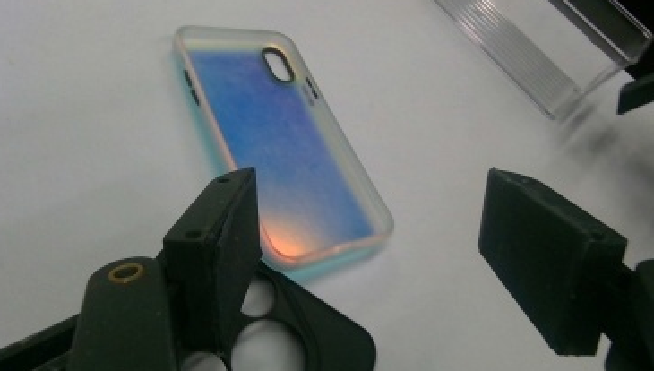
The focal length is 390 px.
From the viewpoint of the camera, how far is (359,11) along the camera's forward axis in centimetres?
31.2

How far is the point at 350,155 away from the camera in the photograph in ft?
0.756

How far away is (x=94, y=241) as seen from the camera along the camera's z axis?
6.07 inches

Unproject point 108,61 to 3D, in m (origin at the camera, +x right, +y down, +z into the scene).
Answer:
(-0.111, -0.063, 0.200)

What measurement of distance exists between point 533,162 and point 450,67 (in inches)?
4.00

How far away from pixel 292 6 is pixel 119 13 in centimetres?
11.7

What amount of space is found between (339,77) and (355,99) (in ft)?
0.063

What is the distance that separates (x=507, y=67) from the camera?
36.1 centimetres

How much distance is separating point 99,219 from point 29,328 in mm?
45

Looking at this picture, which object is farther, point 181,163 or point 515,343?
point 515,343

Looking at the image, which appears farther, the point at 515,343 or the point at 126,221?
the point at 515,343

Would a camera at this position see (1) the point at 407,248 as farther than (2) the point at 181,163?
Yes

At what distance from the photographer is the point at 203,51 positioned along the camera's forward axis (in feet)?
0.748

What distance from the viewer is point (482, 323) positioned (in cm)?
20.7

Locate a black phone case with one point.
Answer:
(310, 353)

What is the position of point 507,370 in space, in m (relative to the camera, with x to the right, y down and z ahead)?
(0.094, 0.096, 0.198)

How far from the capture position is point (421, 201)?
0.235 meters

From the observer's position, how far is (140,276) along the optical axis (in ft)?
0.227
